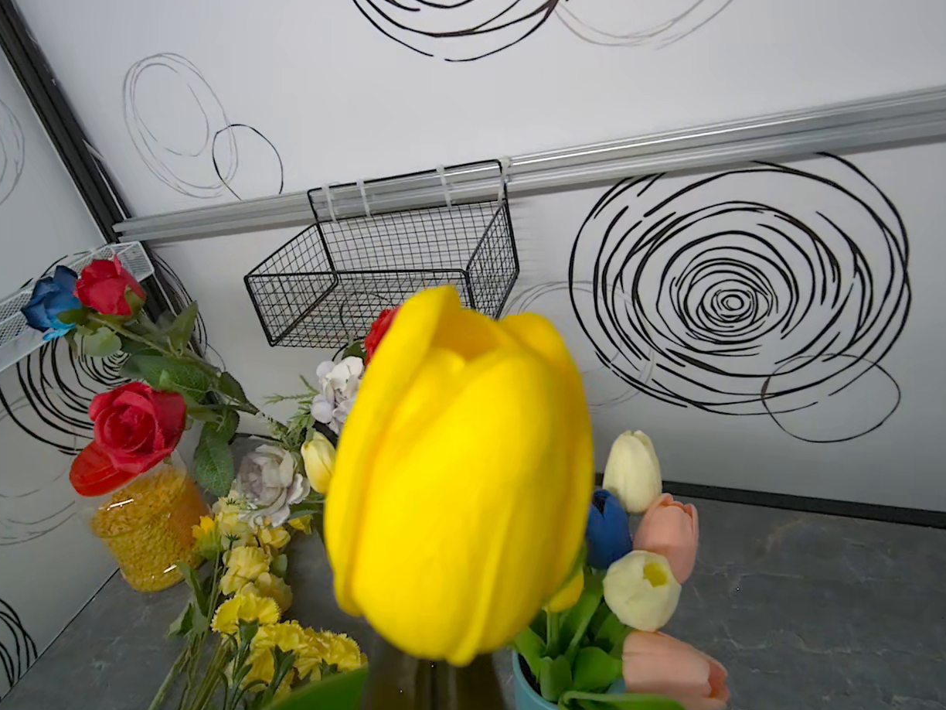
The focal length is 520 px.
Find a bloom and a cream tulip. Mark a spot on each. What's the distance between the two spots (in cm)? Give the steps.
Bloom: pixel (644, 591), depth ≈ 26.0 cm
Cream tulip: pixel (634, 472), depth ≈ 30.9 cm
Offset in the image plane ≈ 4.4 cm
Depth offset = 30.9 - 26.0 = 4.9 cm
Straight-line distance = √(offset in the image plane² + depth offset²) = √(4.4² + 4.9²) = 6.6 cm
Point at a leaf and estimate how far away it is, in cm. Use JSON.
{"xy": [597, 668], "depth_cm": 28.9}
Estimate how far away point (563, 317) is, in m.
0.66
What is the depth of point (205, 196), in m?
0.80
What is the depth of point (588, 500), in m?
0.08
